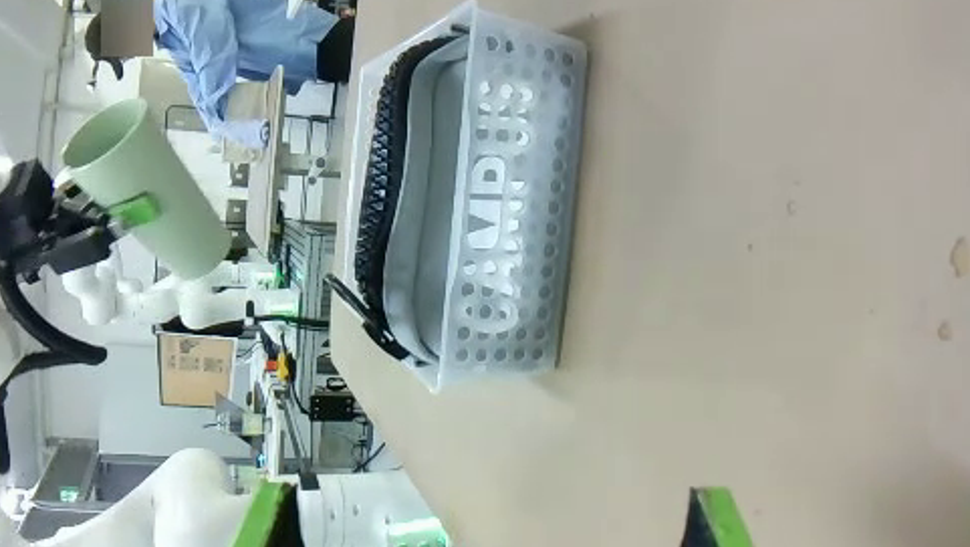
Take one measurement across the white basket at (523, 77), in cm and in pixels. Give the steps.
True span ~ 20.0 cm
Edge pixels: (441, 387), (478, 9)
Span in the image = sqrt((478 - 441)**2 + (387 - 9)**2) = 380 px
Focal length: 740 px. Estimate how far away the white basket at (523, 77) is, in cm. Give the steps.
Distance from the camera = focal length * true span / span in the image = 740 * 20.0 / 380 = 38.9 cm
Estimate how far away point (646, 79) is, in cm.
35.6
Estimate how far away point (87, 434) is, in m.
4.631
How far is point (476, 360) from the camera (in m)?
0.398
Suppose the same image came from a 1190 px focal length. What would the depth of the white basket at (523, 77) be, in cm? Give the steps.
Distance from the camera = focal length * true span / span in the image = 1190 * 20.0 / 380 = 62.6 cm
